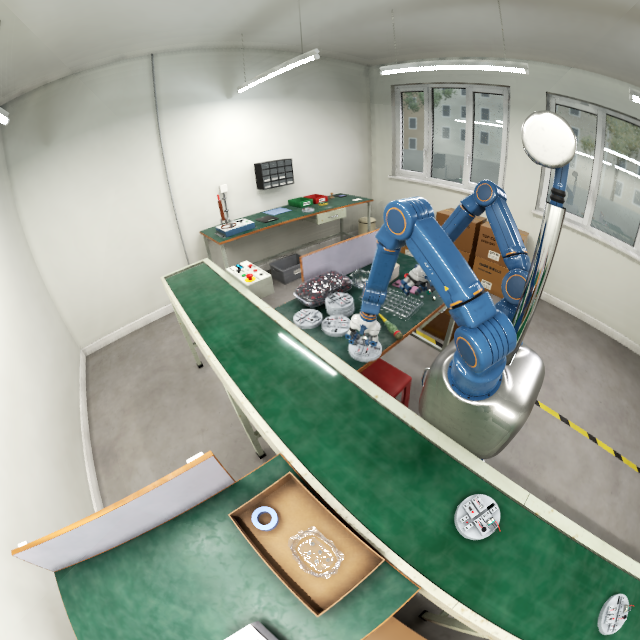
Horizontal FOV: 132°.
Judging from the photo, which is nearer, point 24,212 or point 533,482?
point 533,482

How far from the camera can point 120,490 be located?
1189 mm

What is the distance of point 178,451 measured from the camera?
4.815 feet

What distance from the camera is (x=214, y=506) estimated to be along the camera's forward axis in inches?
23.37

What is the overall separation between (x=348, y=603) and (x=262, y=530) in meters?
0.279

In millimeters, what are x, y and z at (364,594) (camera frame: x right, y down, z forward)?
(100, 615, 402)

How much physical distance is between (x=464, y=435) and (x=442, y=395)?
153 millimetres

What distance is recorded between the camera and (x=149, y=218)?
2.197 meters

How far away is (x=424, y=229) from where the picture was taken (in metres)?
0.552

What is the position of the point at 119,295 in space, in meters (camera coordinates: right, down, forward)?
(-2.016, -0.246, 2.292)

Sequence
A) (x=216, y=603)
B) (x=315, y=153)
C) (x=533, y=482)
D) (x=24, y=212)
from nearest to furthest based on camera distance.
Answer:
(x=216, y=603) < (x=533, y=482) < (x=24, y=212) < (x=315, y=153)

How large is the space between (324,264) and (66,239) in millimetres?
2365

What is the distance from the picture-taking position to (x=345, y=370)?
0.982 metres

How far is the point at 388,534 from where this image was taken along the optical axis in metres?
0.523

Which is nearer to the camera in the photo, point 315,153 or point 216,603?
point 216,603

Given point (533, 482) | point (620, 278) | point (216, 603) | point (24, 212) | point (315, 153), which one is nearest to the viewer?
point (216, 603)

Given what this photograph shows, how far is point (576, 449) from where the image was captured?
1159mm

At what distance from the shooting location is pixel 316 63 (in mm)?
2366

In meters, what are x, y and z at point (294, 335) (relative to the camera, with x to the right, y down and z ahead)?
(-0.106, 0.065, 1.157)

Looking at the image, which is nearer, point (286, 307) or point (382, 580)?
point (382, 580)

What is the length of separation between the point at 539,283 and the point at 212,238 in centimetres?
244.5

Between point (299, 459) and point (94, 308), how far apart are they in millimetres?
2665

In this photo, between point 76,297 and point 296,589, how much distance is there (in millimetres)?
2897
